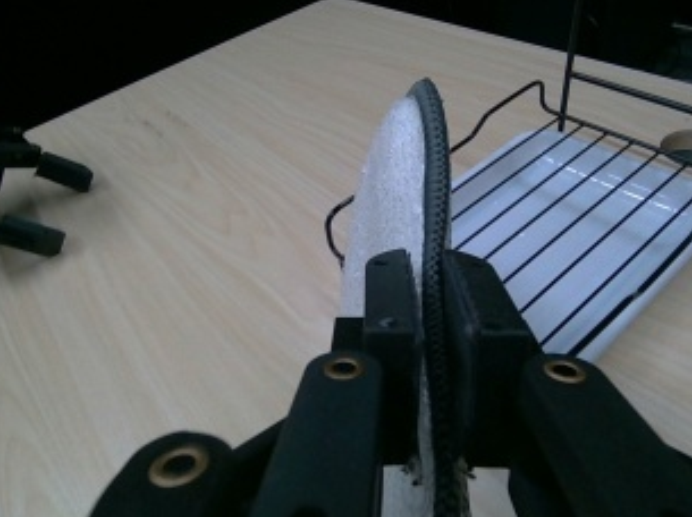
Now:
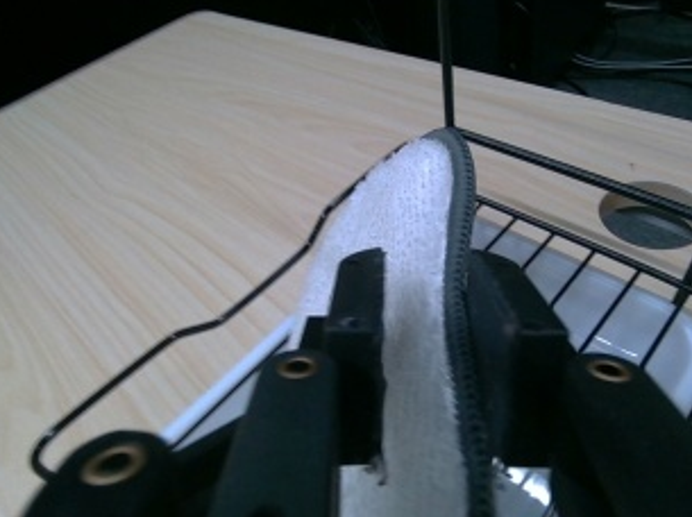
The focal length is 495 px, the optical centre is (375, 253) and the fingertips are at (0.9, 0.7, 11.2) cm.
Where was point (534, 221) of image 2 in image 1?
[618, 135]
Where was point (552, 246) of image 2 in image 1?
[629, 153]
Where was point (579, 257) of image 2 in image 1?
[648, 155]
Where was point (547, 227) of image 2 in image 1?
[628, 139]
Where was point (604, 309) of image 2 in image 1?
[659, 186]
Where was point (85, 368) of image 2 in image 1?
[299, 215]
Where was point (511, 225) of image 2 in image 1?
[601, 138]
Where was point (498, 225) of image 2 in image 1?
[592, 139]
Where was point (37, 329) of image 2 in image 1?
[258, 194]
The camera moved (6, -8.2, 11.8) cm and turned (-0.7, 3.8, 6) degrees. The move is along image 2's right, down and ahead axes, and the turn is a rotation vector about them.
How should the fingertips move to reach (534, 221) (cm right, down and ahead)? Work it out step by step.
In image 1: (618, 135)
Lens distortion: small
With the camera's turn undone = (618, 135) rotated by (0.7, -3.8, -6) degrees = (566, 110)
Parallax in y = 110 - 221 = -111 px
Pixels from centre = 110 - 253 = -143 px
Depth = (focal length * move down - pixels from centre * move ahead) / parallax = (495 * (-8.2) - (-143) * 11.8) / (-111) = (-4059 - (-1687.4)) / (-111) = -2371.6 / (-111) = 21.4 cm
Right of the camera = (x - centre x) * depth / focal length = (534 - 375) * 21.4 / 495 = 6.9 cm
Down from the camera = (y - centre y) * depth / focal length = (221 - 253) * 21.4 / 495 = -1.4 cm
From the fingertips = (right, down, depth) - fingertips = (6.9, -1.4, 21.4) - (0.9, 0.7, 11.2) = (6.0, -2.1, 10.2) cm
Is that point where the fingertips would close? no
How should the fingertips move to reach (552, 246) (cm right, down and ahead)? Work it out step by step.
In image 1: (629, 153)
Lens distortion: small
With the camera's turn undone = (629, 153) rotated by (0.7, -3.8, -6) degrees = (578, 126)
Parallax in y = 126 - 246 = -120 px
Pixels from centre = 126 - 253 = -127 px
Depth = (focal length * move down - pixels from centre * move ahead) / parallax = (495 * (-8.2) - (-127) * 11.8) / (-120) = (-4059 - (-1498.6)) / (-120) = -2560.4 / (-120) = 21.3 cm
Right of the camera = (x - centre x) * depth / focal length = (552 - 375) * 21.3 / 495 = 7.6 cm
Down from the camera = (y - centre y) * depth / focal length = (246 - 253) * 21.3 / 495 = -0.3 cm
From the fingertips = (right, down, depth) - fingertips = (7.6, -0.3, 21.3) - (0.9, 0.7, 11.2) = (6.7, -1.0, 10.1) cm
Is that point where the fingertips would close? no
